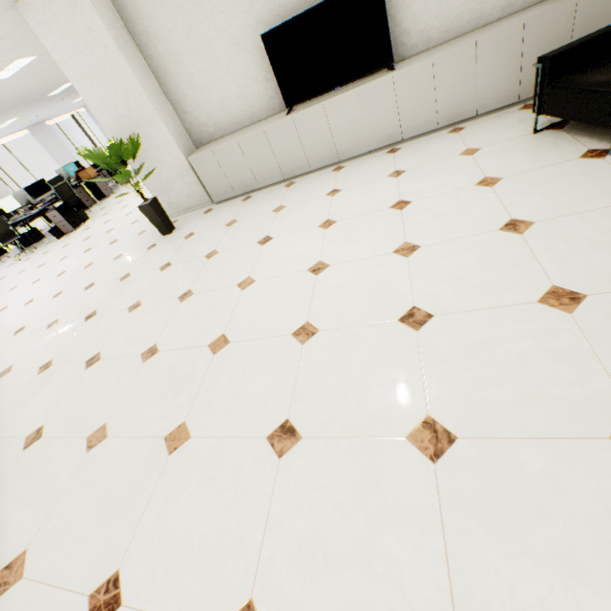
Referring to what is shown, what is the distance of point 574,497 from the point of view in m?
1.09

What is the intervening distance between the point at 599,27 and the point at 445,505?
467 cm

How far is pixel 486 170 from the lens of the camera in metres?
2.84

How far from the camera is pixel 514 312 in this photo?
1.69 m

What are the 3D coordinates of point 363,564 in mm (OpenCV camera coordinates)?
(221, 990, 1167)

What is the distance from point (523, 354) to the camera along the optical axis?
4.96 feet

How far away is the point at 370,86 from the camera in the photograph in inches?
145

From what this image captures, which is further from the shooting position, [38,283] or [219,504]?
[38,283]

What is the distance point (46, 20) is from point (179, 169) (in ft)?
6.99

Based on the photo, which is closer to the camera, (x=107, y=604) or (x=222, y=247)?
(x=107, y=604)

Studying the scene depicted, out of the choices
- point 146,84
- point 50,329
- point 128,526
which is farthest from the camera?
point 146,84

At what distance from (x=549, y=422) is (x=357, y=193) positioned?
287 centimetres

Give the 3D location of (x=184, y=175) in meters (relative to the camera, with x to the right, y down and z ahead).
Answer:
(-1.96, -2.12, 4.96)

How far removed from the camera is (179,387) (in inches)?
88.9

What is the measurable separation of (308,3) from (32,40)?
481 centimetres

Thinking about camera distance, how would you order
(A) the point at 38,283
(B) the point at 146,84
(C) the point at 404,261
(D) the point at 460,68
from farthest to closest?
(A) the point at 38,283
(B) the point at 146,84
(D) the point at 460,68
(C) the point at 404,261

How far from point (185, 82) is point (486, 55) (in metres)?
3.87

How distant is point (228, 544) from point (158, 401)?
1174 mm

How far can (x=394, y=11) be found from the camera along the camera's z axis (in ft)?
11.7

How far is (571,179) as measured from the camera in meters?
2.31

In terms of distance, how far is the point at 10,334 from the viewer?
4.34 metres

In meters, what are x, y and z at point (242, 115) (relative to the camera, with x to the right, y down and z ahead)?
(-0.95, -2.84, 4.59)

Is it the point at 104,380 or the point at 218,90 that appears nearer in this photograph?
the point at 104,380
